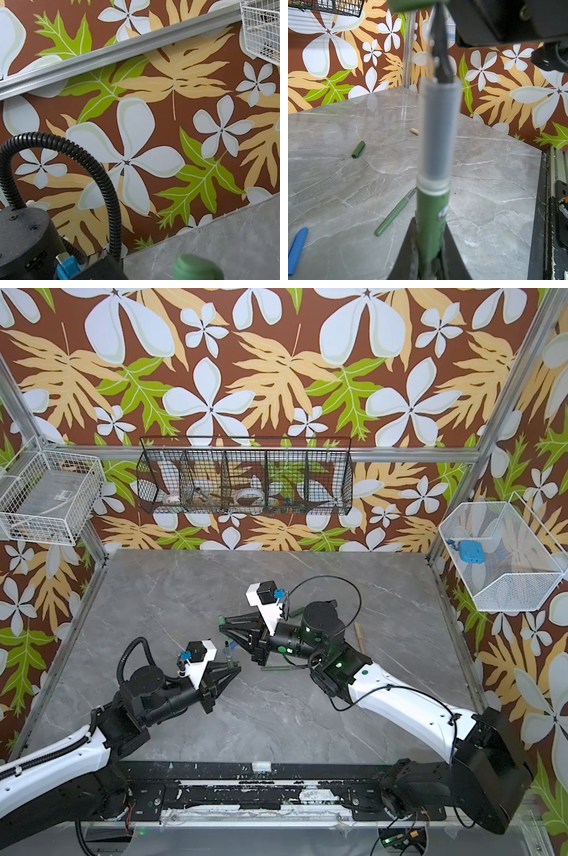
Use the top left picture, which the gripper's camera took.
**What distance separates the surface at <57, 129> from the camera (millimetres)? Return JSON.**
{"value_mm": 627}

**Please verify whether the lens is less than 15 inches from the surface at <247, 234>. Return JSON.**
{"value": false}

